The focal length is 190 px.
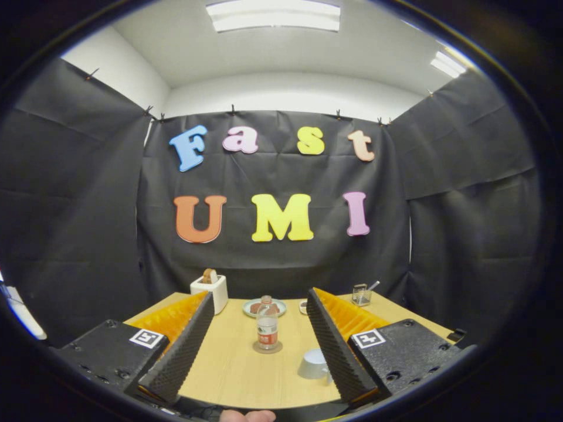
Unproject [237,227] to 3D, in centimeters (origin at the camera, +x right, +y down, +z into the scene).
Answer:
(-24.3, 10.7, 103.3)

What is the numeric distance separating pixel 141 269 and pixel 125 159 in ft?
2.60

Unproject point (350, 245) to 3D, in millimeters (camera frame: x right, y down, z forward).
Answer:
(424, 233, 1071)

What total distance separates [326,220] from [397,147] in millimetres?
935

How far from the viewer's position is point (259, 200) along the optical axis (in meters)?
1.08

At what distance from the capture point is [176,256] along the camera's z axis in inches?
36.98

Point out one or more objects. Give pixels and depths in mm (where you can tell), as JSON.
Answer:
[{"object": "bottle", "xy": [267, 324], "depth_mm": 439}, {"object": "small dish", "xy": [303, 307]}, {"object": "clear glass", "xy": [360, 295]}, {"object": "pale green plate", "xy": [250, 307], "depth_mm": 782}, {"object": "wooden bench", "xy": [237, 369]}, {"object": "white toaster", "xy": [220, 294], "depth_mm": 756}]

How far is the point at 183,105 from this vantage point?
1419 mm

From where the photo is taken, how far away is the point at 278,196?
1.10 meters

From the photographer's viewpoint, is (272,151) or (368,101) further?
(368,101)

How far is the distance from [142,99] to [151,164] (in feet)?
3.30

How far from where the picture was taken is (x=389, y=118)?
4.750 ft

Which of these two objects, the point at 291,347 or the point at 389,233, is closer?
the point at 291,347

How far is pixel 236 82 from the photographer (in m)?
1.49

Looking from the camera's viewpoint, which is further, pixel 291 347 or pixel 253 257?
pixel 253 257

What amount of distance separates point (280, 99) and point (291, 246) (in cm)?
145.0

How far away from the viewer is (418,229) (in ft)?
3.40

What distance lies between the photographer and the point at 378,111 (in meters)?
1.46
